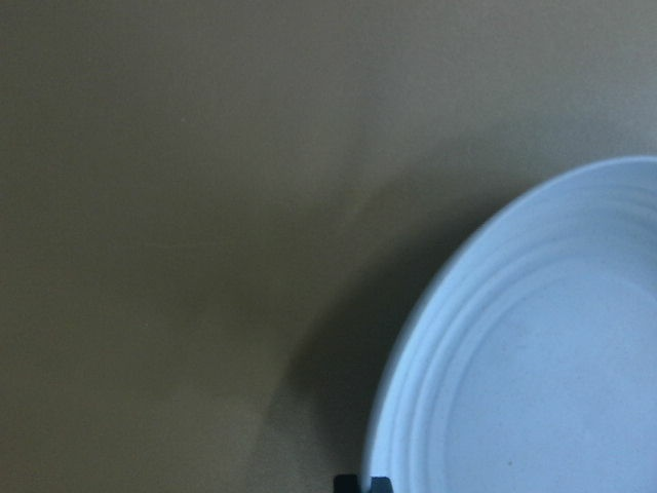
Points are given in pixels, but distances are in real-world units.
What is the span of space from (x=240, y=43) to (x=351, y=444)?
0.151 m

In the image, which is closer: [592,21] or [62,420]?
[62,420]

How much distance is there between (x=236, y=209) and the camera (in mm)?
165

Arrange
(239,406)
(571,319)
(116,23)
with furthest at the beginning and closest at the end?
1. (571,319)
2. (239,406)
3. (116,23)

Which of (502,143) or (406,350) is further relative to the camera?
(502,143)

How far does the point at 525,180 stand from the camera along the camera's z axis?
0.192 meters

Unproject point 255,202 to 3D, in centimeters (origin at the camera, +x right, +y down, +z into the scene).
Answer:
(-2.6, -1.6, 16.7)

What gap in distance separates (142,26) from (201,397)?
126 mm

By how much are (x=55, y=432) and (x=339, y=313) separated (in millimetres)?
103

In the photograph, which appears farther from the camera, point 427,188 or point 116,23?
point 427,188

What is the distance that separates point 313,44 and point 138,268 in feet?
0.319

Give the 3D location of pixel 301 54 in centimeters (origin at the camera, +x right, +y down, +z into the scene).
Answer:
(-1.0, -6.7, 16.5)

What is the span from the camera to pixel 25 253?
0.151 meters

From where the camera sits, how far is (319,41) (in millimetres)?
166

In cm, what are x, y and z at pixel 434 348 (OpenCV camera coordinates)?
(3.8, 3.5, 17.0)

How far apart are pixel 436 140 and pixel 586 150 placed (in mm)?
68

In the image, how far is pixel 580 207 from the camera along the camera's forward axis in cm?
17.5

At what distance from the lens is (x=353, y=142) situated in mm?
173

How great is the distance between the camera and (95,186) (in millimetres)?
154

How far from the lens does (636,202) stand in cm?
18.1

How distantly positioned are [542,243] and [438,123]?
0.059 m

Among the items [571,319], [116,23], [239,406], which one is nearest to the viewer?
[116,23]

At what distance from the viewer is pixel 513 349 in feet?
0.609
